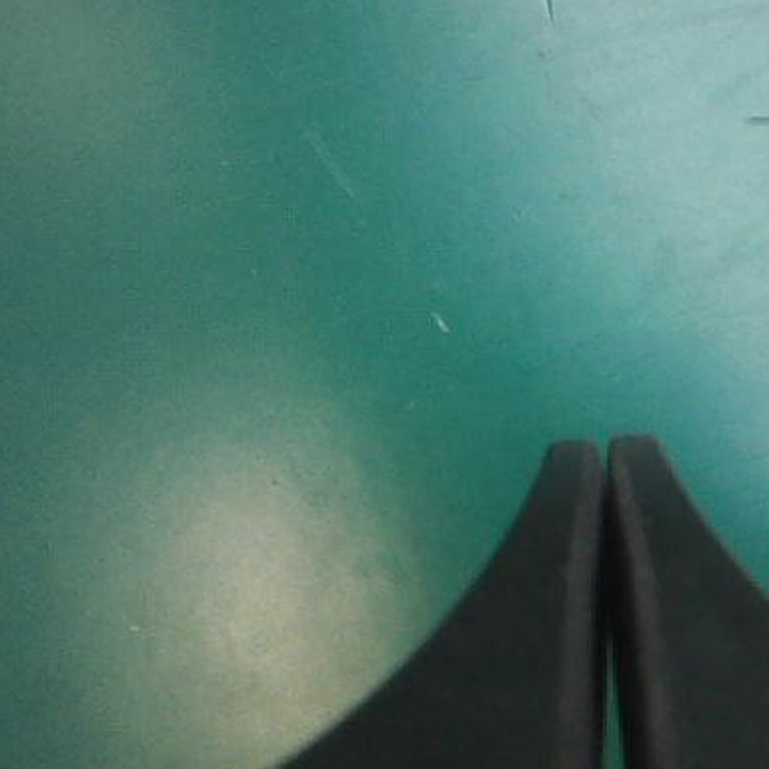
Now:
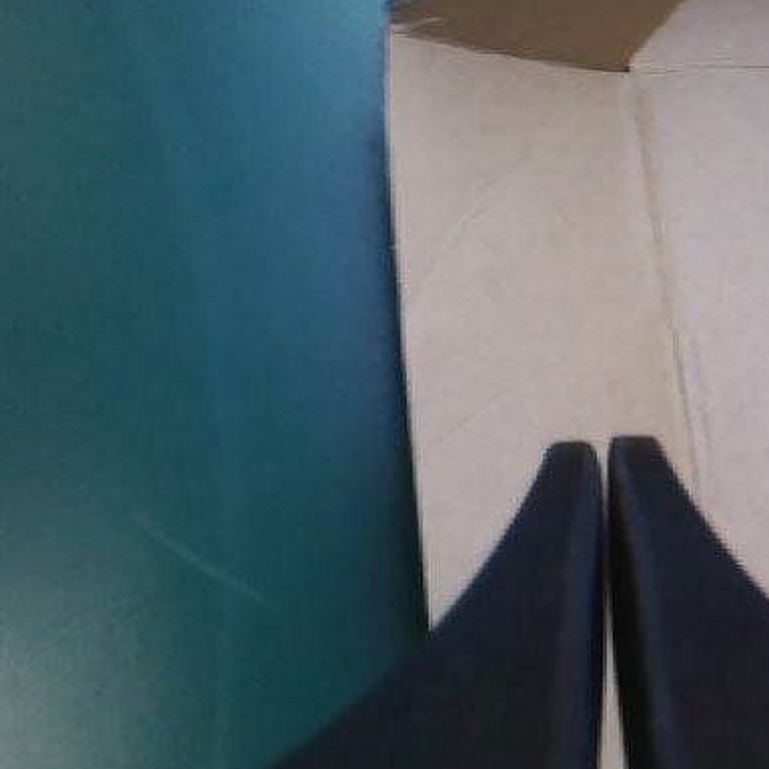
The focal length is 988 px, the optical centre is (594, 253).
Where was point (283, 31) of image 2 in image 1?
out of view
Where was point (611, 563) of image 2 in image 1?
on the gripper
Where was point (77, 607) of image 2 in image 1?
out of view
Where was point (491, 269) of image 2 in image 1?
out of view
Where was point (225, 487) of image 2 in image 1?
out of view
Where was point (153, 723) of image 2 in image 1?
out of view
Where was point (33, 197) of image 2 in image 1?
out of view
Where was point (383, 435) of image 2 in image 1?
out of view
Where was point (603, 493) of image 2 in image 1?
on the gripper
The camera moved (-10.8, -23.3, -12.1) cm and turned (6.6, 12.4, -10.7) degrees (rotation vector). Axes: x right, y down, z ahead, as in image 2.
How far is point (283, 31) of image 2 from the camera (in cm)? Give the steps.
Match in image 1: out of view, so can't triangulate
Depth ~ 35.1 cm
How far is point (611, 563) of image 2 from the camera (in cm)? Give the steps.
Match in image 1: it moves with the camera, so can't triangulate
Depth ~ 10.0 cm
